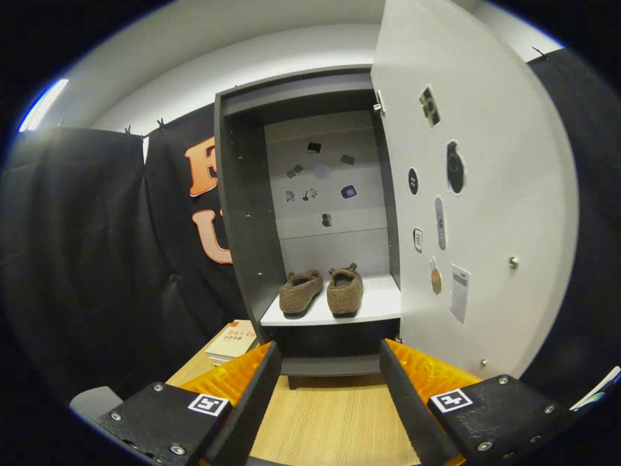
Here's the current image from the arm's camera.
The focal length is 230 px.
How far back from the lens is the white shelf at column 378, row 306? 483 mm
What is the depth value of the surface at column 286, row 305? 500 mm
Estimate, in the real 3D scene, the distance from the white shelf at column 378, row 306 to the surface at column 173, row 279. 1044 mm
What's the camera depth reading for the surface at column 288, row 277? 756 mm
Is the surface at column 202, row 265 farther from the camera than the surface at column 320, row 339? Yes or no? yes
